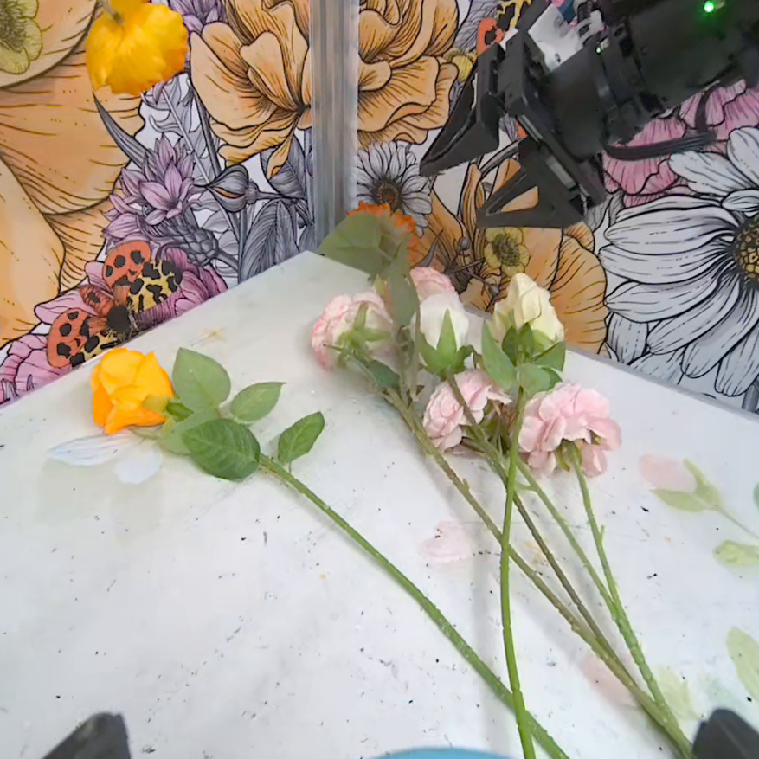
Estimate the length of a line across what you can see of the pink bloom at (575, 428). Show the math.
Physical size ≈ 7.4 cm
Edges: (521, 422), (620, 433)
Apparent size = √((620 - 521)² + (433 - 422)²) = 100 px
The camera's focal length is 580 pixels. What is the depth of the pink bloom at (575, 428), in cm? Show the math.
Distance from the camera = focal length × physical size / apparent size = 580 × 7.4 / 100 = 42.9 cm
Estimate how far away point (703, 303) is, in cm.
59.3
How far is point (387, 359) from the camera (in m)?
0.526
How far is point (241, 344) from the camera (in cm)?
56.7
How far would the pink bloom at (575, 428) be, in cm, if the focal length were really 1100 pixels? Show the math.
Distance from the camera = focal length × physical size / apparent size = 1100 × 7.4 / 100 = 81.4 cm
